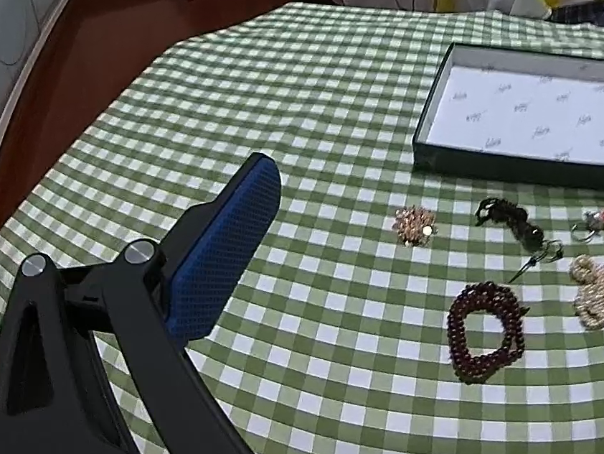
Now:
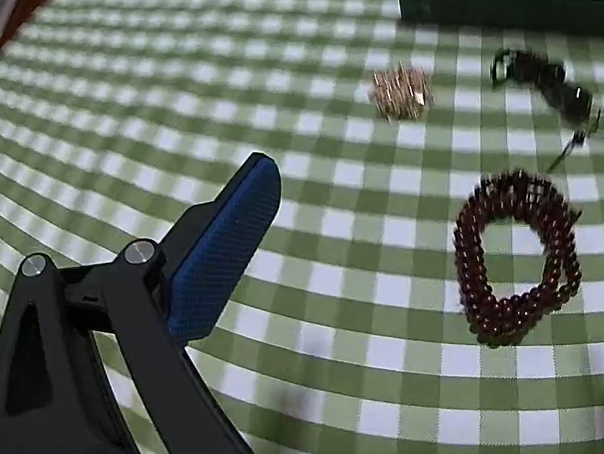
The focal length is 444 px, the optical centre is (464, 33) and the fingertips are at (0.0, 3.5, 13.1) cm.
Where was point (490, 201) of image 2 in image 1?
[470, 299]
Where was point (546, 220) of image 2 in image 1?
[505, 312]
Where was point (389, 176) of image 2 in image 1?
[406, 281]
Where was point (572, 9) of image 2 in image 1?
[539, 168]
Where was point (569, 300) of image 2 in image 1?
[517, 360]
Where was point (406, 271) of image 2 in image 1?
[417, 339]
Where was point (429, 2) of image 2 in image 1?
[434, 158]
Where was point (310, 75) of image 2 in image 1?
[349, 208]
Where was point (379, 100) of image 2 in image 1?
[400, 230]
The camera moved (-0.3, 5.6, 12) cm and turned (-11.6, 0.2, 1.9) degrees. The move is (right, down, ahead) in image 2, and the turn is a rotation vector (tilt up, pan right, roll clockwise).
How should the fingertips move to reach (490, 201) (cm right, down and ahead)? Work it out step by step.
Match in image 1: (470, 299)
Lens distortion: too large to triangulate
Depth by eye ≈ 19.3 cm
Right of the camera ≈ 1.2 cm
Down from the camera ≈ 7.7 cm
Offset = (right, down, depth) − fingertips = (1.2, 7.7, 19.3) − (0.0, 3.5, 13.1) = (1.2, 4.2, 6.2) cm
Between the fingers? no
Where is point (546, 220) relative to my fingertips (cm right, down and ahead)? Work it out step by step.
Match in image 1: (505, 312)
Lens distortion: too large to triangulate
Depth by eye ≈ 18.4 cm
Right of the camera ≈ 3.7 cm
Down from the camera ≈ 8.4 cm
Offset = (right, down, depth) − fingertips = (3.7, 8.4, 18.4) − (0.0, 3.5, 13.1) = (3.7, 4.9, 5.3) cm
Between the fingers? no
